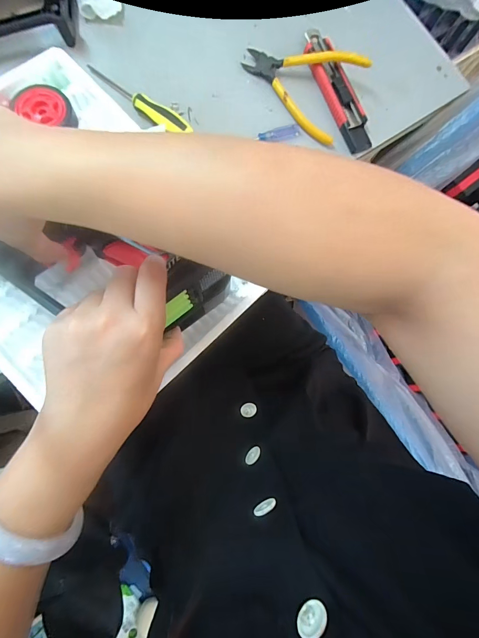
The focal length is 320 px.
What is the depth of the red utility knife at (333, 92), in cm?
40.1
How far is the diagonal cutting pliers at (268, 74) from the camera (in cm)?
38.7
